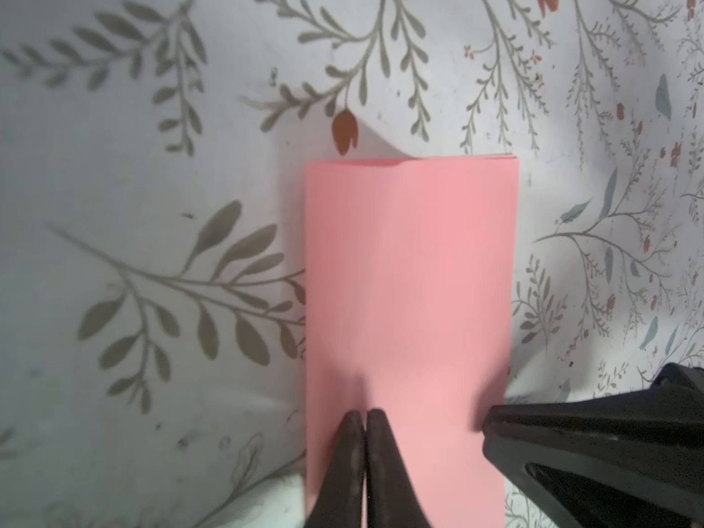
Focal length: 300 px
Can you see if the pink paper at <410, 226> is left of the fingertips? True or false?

false

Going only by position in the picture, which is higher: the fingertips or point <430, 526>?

The fingertips.

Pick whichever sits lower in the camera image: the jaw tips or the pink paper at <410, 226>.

The jaw tips.

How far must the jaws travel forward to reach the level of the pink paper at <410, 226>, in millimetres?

27 mm forward.

